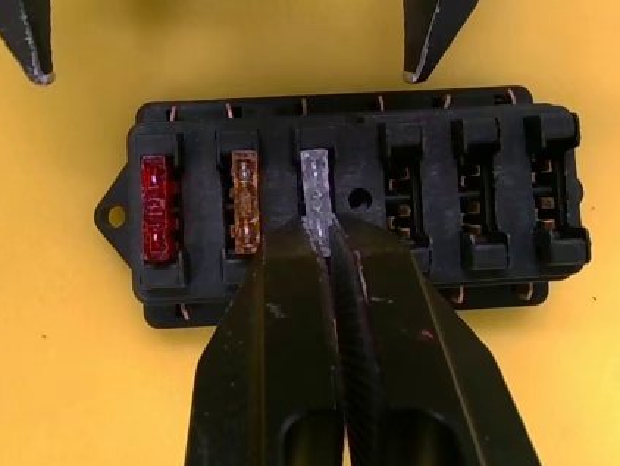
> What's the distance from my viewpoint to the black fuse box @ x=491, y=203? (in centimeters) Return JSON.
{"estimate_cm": 11.8}
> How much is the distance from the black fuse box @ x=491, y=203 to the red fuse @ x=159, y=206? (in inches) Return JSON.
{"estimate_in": 2.6}
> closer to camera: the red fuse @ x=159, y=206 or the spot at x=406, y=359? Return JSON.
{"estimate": "spot at x=406, y=359"}
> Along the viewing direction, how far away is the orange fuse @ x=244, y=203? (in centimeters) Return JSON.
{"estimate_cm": 11.2}
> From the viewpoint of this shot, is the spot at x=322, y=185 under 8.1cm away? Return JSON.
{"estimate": false}
